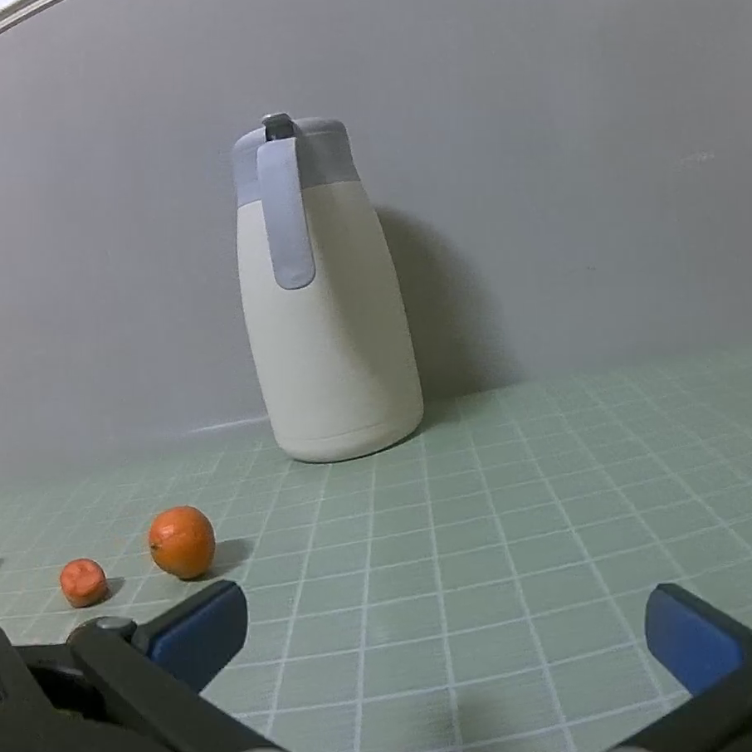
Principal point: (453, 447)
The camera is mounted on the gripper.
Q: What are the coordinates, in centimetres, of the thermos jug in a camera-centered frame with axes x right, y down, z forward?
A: -8.5, -9.6, 43.7
